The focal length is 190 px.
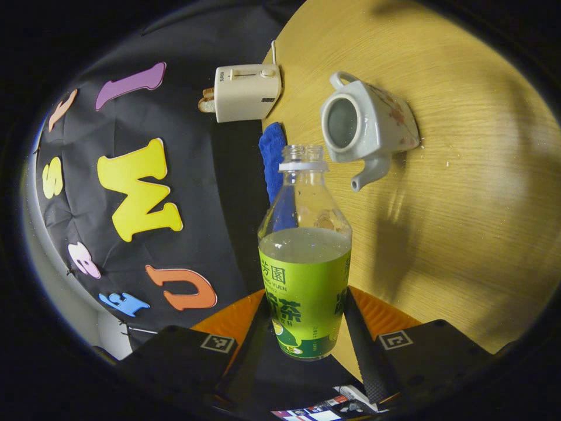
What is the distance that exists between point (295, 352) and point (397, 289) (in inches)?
5.53

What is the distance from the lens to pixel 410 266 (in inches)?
5.83

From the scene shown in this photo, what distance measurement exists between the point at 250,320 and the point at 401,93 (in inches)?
9.21

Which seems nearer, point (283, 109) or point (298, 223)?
point (298, 223)

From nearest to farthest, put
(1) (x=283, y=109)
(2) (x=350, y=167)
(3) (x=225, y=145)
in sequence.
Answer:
(2) (x=350, y=167) → (1) (x=283, y=109) → (3) (x=225, y=145)

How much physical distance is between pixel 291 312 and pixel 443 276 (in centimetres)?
13.7

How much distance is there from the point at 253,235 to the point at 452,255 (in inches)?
23.68

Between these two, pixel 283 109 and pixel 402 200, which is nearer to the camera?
pixel 402 200

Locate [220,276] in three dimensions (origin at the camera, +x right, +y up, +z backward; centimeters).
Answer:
(-24.1, -28.9, -66.3)

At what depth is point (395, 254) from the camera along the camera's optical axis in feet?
0.55

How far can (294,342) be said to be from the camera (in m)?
0.10

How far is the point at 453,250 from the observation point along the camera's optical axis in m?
0.10

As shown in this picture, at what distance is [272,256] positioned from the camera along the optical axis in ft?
0.31

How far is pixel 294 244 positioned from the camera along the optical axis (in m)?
0.09

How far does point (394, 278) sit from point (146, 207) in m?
0.69

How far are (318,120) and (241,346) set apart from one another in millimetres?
311

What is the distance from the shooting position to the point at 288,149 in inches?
3.90

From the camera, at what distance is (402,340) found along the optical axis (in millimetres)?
48

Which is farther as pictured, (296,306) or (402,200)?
(402,200)

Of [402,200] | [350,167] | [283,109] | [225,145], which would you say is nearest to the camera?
[402,200]

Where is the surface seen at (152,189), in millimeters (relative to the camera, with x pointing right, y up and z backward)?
(-423, 81, -506)

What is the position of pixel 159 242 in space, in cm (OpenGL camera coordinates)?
(-45.2, -12.7, -57.6)

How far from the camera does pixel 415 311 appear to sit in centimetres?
13.6
